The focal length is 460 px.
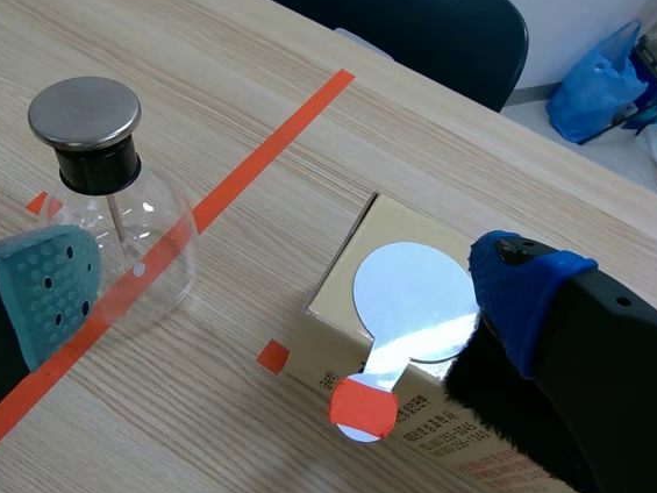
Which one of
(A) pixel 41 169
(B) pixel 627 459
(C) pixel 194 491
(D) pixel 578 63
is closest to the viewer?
(B) pixel 627 459

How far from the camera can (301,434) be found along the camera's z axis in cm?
29.7

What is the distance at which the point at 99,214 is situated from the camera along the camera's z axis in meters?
0.24

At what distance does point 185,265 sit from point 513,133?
1.301 ft

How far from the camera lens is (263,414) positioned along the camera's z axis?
299 mm

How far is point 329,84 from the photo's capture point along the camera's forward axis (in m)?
0.50

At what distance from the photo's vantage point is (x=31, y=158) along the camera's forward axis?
0.38 m

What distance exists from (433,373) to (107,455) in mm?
198

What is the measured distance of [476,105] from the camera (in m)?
0.53

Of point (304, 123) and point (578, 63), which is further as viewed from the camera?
point (578, 63)

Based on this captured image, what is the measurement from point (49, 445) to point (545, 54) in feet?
5.95

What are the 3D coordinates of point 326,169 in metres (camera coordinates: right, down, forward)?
(-0.002, -0.073, 0.428)

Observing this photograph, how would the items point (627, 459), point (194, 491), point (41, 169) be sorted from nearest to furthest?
point (627, 459)
point (194, 491)
point (41, 169)

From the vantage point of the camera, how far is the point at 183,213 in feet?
0.94

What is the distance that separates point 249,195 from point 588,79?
68.46 inches

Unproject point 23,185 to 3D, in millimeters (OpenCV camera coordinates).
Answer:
(-246, -49, 360)

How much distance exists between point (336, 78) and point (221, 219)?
235mm

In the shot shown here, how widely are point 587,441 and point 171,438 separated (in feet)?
0.86

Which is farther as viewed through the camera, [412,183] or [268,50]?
[268,50]

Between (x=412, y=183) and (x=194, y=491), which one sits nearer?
(x=194, y=491)

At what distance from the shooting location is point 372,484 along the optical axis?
11.35 inches

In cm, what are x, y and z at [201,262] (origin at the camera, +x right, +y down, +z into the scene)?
(-9.8, 1.2, 35.2)

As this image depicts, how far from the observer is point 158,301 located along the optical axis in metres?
0.30
